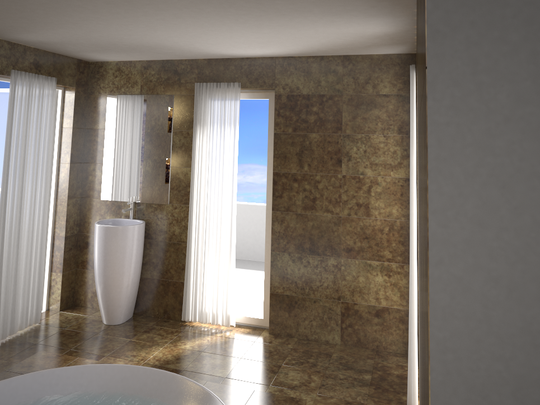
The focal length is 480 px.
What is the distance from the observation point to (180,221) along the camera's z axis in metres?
4.83

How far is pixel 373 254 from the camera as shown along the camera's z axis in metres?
4.34

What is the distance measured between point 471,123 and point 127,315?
15.6 ft

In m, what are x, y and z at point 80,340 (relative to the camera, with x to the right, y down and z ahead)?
(-1.59, 1.12, 4.44)

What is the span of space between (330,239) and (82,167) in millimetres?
2663

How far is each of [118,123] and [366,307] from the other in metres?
2.93

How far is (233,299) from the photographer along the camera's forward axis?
475cm

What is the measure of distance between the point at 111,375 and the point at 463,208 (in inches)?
135

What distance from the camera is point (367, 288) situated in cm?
439

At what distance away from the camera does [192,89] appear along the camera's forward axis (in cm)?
465

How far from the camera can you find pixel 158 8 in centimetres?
278

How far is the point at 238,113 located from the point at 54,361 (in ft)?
7.89

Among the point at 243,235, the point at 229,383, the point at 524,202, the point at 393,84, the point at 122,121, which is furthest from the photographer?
the point at 243,235

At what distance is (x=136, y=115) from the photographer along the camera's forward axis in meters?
4.85

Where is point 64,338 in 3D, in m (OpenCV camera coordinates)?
(-1.75, 1.11, 4.47)

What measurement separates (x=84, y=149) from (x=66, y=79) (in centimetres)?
78

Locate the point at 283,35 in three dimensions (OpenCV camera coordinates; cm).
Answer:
(11, -123, 345)

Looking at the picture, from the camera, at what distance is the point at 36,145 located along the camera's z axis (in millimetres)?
4372

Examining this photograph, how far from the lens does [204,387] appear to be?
10.7ft

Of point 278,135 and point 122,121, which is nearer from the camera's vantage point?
point 278,135

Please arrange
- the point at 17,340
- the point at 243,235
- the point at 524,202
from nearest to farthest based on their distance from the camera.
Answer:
the point at 524,202 → the point at 17,340 → the point at 243,235

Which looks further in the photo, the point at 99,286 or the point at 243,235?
the point at 243,235
